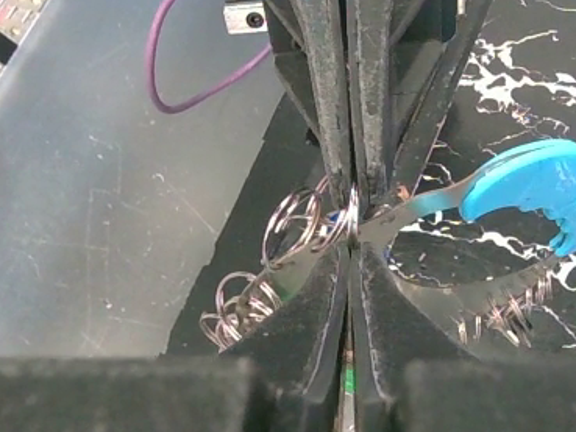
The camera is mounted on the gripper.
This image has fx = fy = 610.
Which of pixel (489,336) or pixel (378,69) is the shorter distance from the camera? Answer in a sentence. That's pixel (378,69).
Looking at this photo, what's the depth of pixel (406,13) (centimeters)? Tell me briefly. About 16.5 cm from the camera.
what is distance of pixel (56,326) to the camera
Report lengths in centimeters. Tell me briefly. 59.0 cm or so.
Estimate how far from the lens pixel (480,28) is. Report lengths in centimeters. Answer in a sentence. It's about 51.7 cm away.
From the viewpoint of this shot, is pixel (250,123) under 40 cm away? No.
Calculate the distance from pixel (480,28) to pixel (489,336). Report lengths in centimeters. Tell me briefly. About 26.7 cm, straight-line.
Depth estimate for pixel (186,128), please. Report lengths in centimeters. Answer in a sentence. It's roughly 61.1 cm from the lens.
